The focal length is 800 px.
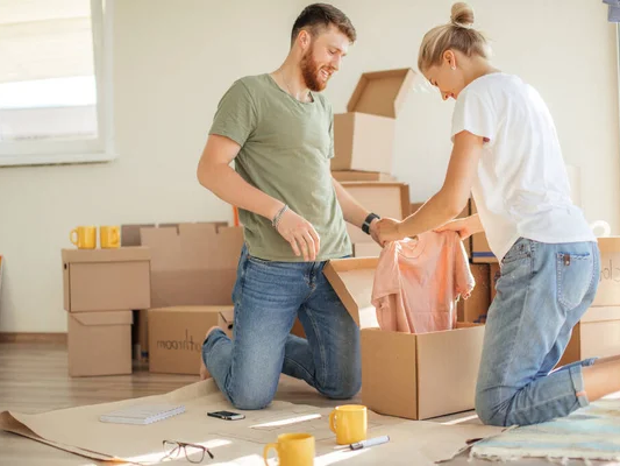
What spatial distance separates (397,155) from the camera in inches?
149

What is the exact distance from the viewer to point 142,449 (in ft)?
6.24

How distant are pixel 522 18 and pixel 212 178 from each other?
6.65 ft

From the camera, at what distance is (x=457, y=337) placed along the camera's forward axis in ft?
7.25

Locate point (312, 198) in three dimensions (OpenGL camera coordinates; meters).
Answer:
(0.01, 0.10, -2.34)

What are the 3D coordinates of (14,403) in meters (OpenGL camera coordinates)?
(-0.97, -0.56, -2.60)

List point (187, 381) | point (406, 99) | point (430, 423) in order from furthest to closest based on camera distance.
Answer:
point (406, 99) > point (187, 381) > point (430, 423)

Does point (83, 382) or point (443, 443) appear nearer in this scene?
point (443, 443)

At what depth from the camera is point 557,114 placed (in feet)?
11.7

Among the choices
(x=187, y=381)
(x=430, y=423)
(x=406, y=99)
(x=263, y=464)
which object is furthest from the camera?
(x=406, y=99)

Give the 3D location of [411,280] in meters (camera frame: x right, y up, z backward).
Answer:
(0.29, -0.13, -2.27)

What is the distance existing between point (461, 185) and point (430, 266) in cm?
41

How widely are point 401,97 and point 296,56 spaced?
124cm

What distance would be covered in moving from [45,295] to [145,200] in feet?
2.50

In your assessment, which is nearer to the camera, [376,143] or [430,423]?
[430,423]

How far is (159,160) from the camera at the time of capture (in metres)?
4.11

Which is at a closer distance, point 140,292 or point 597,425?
point 597,425

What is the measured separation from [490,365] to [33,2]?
11.4 ft

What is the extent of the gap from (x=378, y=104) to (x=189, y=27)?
45.3 inches

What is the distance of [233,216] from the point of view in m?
3.97

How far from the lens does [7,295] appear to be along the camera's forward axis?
4.30 m

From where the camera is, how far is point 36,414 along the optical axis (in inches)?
91.1

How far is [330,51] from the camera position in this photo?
2352 millimetres
